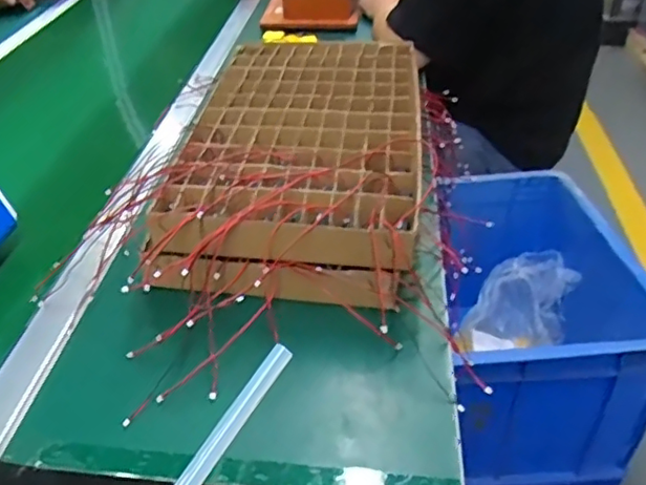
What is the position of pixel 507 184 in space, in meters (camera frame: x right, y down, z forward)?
(0.320, -0.102, 1.098)

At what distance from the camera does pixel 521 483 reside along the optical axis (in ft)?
3.076

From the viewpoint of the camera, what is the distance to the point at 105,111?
5.566 feet

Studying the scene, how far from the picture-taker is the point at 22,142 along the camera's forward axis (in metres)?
1.418

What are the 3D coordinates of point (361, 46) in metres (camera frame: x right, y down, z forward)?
(0.053, -0.273, 0.867)

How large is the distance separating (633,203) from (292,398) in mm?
1992

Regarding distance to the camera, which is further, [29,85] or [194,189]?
[29,85]

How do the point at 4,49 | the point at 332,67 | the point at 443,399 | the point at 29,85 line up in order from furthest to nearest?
the point at 29,85 → the point at 4,49 → the point at 332,67 → the point at 443,399

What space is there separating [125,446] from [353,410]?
0.181 m

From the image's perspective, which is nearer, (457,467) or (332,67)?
(457,467)

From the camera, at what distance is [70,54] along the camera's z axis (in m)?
1.552

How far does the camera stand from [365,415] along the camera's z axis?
49.8cm

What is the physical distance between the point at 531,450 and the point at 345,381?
1.659 ft

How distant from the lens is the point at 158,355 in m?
0.532

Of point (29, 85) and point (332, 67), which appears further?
point (29, 85)

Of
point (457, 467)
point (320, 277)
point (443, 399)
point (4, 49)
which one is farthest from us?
point (4, 49)

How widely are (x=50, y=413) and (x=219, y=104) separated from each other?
16.22 inches

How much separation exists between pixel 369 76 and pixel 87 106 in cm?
108.5

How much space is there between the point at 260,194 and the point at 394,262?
0.141 meters

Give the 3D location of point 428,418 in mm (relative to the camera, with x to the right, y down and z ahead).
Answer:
(84, 140, 498)

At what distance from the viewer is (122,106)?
5.950ft

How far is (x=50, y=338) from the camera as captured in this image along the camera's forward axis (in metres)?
0.556

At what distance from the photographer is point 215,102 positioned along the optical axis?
755mm
